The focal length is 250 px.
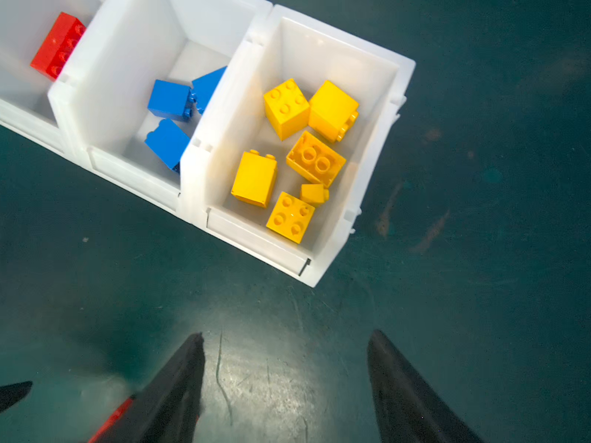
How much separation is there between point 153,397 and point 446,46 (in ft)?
1.274

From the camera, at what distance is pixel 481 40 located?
0.975 ft

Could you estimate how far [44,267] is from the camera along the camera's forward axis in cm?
23.6

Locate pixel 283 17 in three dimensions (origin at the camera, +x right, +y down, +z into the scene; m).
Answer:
(-0.011, -0.158, 0.202)

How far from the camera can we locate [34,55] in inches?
9.03

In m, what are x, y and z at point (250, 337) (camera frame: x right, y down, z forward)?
(-0.044, 0.104, 0.240)

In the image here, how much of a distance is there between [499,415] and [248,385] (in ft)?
0.749

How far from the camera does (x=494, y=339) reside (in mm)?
252

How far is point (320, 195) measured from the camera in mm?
230

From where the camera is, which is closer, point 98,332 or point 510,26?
point 98,332

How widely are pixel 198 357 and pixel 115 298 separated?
20.7 cm

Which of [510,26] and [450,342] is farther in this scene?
[510,26]

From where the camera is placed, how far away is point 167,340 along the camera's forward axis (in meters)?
0.234

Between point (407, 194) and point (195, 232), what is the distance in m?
0.223

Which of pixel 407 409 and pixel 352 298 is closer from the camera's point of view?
pixel 407 409

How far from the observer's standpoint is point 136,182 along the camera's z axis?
21.3 cm

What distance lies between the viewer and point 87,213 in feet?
0.808
